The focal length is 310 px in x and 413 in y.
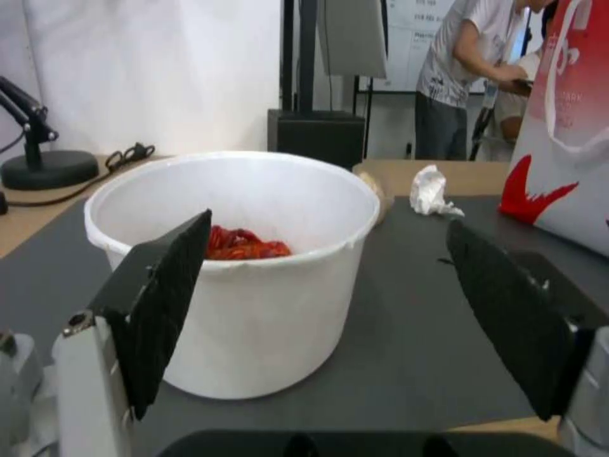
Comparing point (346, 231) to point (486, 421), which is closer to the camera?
point (486, 421)

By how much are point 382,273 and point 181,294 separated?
0.29 meters

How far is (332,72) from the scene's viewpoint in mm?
2082

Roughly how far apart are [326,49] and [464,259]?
2.12m

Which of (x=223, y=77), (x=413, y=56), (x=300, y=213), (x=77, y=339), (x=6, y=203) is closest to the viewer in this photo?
(x=77, y=339)

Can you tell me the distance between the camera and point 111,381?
0.221 ft

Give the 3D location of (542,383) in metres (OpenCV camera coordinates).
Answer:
(0.062, 0.030, 0.079)

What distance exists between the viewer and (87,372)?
0.204 feet

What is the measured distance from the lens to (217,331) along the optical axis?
18.1 centimetres

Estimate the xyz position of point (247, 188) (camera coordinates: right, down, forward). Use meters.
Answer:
(-0.066, -0.035, 0.357)

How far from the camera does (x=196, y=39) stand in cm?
72.4

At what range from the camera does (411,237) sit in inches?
17.42

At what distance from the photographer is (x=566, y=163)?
0.42 metres

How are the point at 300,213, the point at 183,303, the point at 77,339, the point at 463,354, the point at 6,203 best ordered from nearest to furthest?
the point at 77,339 → the point at 183,303 → the point at 463,354 → the point at 300,213 → the point at 6,203

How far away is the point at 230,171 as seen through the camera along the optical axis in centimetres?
35.2

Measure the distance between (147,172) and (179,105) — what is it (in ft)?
1.72

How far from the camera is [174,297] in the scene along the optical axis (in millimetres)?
96

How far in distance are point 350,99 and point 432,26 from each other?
0.88 m

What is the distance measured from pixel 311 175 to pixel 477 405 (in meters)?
0.22

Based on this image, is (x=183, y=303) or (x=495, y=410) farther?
(x=495, y=410)

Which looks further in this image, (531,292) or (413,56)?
(413,56)

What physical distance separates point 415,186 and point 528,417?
33.7cm

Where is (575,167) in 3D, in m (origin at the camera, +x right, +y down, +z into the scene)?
(0.360, -0.062, 0.408)
